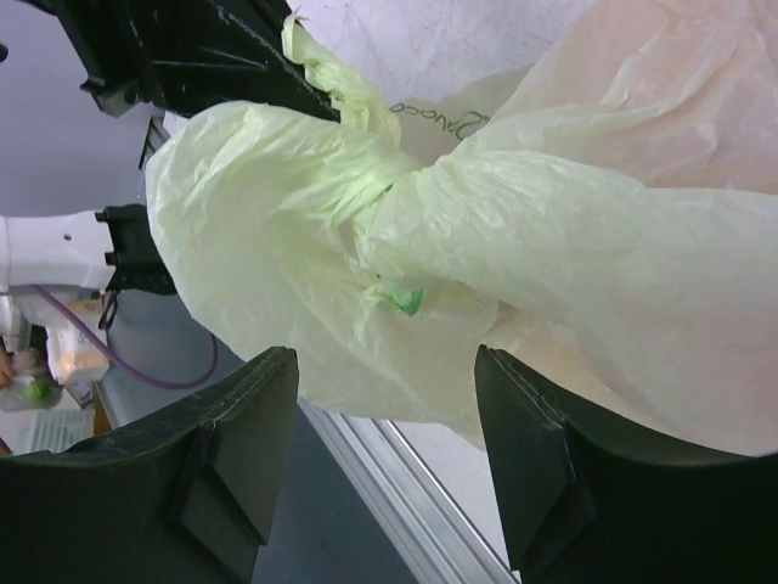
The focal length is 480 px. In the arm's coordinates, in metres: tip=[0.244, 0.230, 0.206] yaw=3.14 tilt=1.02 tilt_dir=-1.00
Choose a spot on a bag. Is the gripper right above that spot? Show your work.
Bag: at (592, 237)
Where the gripper would land: (598, 304)
Gap right in the image ≈ 0.052 m
Gap up in the image ≈ 0.035 m
Image right, in the arm's axes = (cos(yaw), sin(yaw)) = (cos(3.14), sin(3.14)) = (-1.000, 0.002)
Image up, in the arm's axes = (-sin(yaw), cos(yaw)) = (-0.002, -1.000)
Move = gap right × image right + gap up × image up = 0.052 × (-1.000, 0.002) + 0.035 × (-0.002, -1.000) = (-0.052, -0.035) m
Target = tip + move = (0.244, 0.230) + (-0.052, -0.035) = (0.192, 0.195) m
Distance to move = √((-0.052)² + (-0.035)²) = 0.063 m
Lined up (within 0.02 m)? 0.063 ≥ 0.02, so no
